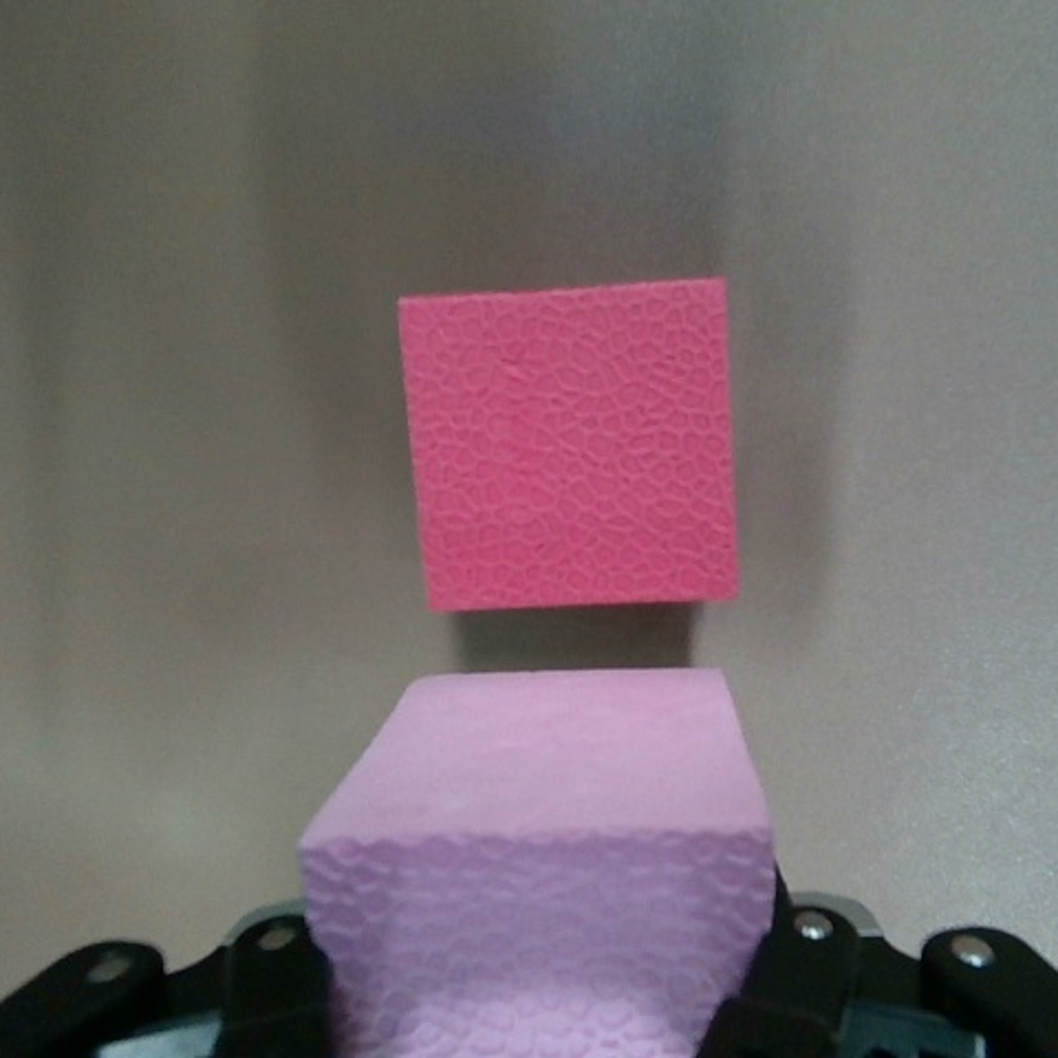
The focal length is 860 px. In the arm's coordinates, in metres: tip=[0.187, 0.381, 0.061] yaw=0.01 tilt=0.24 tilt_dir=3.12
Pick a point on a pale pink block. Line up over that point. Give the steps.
Pale pink block: at (538, 869)
Where the gripper would land: (568, 843)
Gap right in the picture ≈ 0.012 m, ignoring height (the point only appears left of the landing spot because of the viewpoint)
Gap up in the picture ≈ 0.022 m, ignoring height (the point only appears below the landing spot because of the viewpoint)
Picture right, in the arm's axes = (cos(yaw), sin(yaw)) = (cos(0.01), sin(0.01)) = (1.000, 0.010)
Picture up, in the arm's axes = (-sin(yaw), cos(yaw)) = (-0.010, 1.000)
Move = gap right × picture right + gap up × picture up = 0.012 × (1.000, 0.010) + 0.022 × (-0.010, 1.000) = (0.012, 0.022) m
Target = tip + move = (0.187, 0.381) + (0.012, 0.022) = (0.199, 0.403) m
Length of the move = √(0.012² + 0.022²) = 0.025 m
Lined up before moving (within 0.02 m)? 0.025 ≥ 0.02, so no
